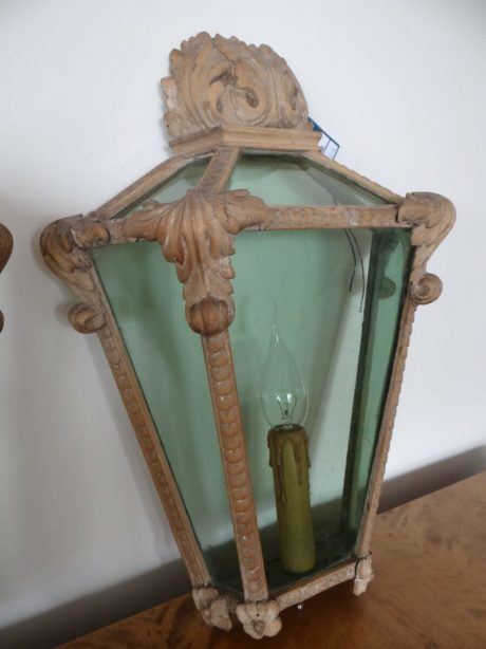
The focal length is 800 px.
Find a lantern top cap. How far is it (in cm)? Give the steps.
Position in the image: (229, 88)
Edge pixels: (162, 81), (303, 96)
Size in the image = √((303 - 162)² + (96 - 81)²) = 142 px
Real size ≈ 10.5 cm
Depth = focal length × real size / size in the image = 800 × 10.5 / 142 = 59.2 cm
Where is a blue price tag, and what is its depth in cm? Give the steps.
Position in the image: (325, 141)
Edge pixels: (310, 117), (335, 156)
Size in the image = √((335 - 310)² + (156 - 117)²) = 46 px
Real size ≈ 4.1 cm
Depth = focal length × real size / size in the image = 800 × 4.1 / 46 = 71.3 cm
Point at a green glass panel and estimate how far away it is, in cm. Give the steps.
Position in the image: (326, 356)
Edge pixels: (273, 591), (276, 233)
Size in the image = √((276 - 273)² + (591 - 233)²) = 358 px
Real size ≈ 26.8 cm
Depth = focal length × real size / size in the image = 800 × 26.8 / 358 = 59.9 cm
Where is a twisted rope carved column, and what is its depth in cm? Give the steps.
Position in the image: (235, 463)
Edge pixels: (213, 336), (258, 600)
Size in the image = √((258 - 213)² + (600 - 336)²) = 268 px
Real size ≈ 17.7 cm
Depth = focal length × real size / size in the image = 800 × 17.7 / 268 = 52.8 cm
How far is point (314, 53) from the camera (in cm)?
70.2
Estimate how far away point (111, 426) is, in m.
0.639
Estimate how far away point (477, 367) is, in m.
0.895
